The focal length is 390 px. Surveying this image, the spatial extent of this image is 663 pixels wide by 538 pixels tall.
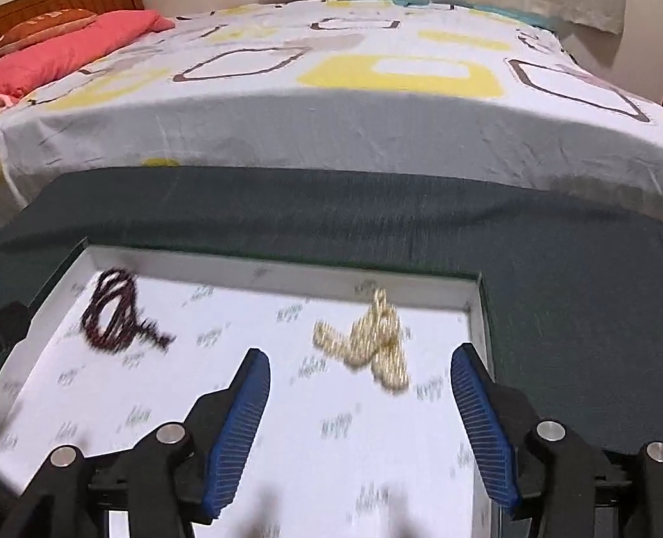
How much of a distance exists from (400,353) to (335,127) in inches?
11.59

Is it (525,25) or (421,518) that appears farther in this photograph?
(525,25)

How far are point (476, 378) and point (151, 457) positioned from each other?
0.081 meters

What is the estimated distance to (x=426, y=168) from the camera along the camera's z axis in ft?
1.396

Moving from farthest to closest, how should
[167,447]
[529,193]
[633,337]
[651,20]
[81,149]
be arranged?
[651,20], [81,149], [529,193], [633,337], [167,447]

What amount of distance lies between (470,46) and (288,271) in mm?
650

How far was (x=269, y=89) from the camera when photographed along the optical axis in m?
0.446

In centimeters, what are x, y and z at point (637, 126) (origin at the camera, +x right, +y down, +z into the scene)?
(39.3, -18.5, 36.6)

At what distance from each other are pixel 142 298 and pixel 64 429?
0.124m

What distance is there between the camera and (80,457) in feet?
0.214

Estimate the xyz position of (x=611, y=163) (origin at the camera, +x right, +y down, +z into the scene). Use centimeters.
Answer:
(32.2, -12.2, 35.7)

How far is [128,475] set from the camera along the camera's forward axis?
0.063m

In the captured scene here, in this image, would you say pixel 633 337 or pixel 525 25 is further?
pixel 525 25

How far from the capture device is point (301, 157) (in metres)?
0.459

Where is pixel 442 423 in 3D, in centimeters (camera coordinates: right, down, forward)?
(6.2, 8.9, 20.4)

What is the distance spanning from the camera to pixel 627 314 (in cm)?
25.4

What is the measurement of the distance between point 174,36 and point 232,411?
4.670 feet

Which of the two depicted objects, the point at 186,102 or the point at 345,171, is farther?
the point at 186,102

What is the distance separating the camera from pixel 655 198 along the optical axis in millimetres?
356

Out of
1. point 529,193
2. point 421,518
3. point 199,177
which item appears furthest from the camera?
point 199,177

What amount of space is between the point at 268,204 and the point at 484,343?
0.263 metres

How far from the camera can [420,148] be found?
1.370 feet

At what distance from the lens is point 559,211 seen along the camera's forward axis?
14.48 inches
